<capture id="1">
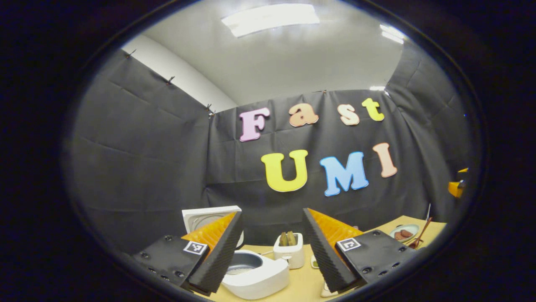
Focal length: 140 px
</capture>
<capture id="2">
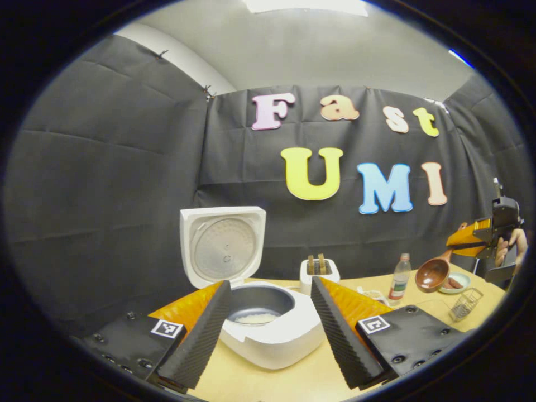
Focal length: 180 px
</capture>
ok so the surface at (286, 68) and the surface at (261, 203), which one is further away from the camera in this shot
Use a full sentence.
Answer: Comparing the surface at (286, 68) with the surface at (261, 203), the object at greater depth is the surface at (286, 68).
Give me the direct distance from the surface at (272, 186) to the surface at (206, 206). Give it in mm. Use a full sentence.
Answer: The 3D distance between the surface at (272, 186) and the surface at (206, 206) comes to 449 millimetres.
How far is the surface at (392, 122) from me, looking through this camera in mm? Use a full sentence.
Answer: The camera sees the surface at (392, 122) at a depth of 823 millimetres.
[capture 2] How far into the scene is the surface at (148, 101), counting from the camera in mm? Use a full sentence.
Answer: The camera sees the surface at (148, 101) at a depth of 667 millimetres.
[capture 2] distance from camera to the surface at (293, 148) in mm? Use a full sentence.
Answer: The surface at (293, 148) lies at roughly 987 millimetres from the camera.
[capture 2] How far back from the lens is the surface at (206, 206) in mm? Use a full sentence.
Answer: The z-distance from the camera to the surface at (206, 206) is 1080 millimetres.
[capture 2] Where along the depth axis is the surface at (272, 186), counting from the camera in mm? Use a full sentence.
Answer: In camera coordinates, the surface at (272, 186) has a depth of 997 millimetres.
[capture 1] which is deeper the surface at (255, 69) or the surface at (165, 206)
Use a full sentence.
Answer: Depth comparison of the surface at (255, 69) and the surface at (165, 206): the farther is the surface at (255, 69).
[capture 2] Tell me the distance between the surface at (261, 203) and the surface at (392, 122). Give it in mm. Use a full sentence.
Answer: The surface at (392, 122) lies at a distance from the surface at (261, 203) of about 1033 millimetres.
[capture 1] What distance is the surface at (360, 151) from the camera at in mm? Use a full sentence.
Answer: Looking through the camera, the surface at (360, 151) is about 837 millimetres away.
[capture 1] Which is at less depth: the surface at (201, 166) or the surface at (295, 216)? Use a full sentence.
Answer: Comparing the surface at (201, 166) and the surface at (295, 216), the smaller distance from the camera belongs to the surface at (295, 216).
